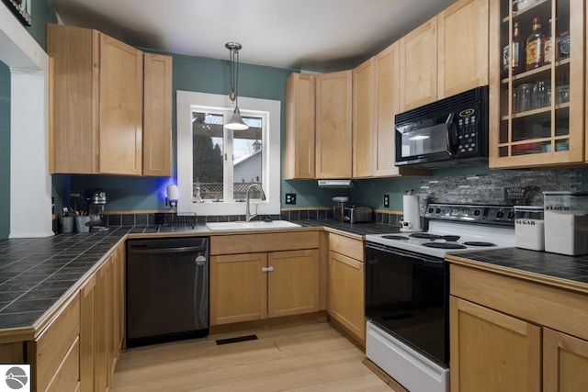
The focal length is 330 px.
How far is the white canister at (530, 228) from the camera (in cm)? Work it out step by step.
Endpoints: (528, 205), (529, 249)
Physical size ≈ 22.5 cm
Size in the image = √((529 - 528)² + (249 - 205)²) = 44 px
Distance from the camera = focal length × physical size / size in the image = 330 × 22.5 / 44 = 168.8 cm
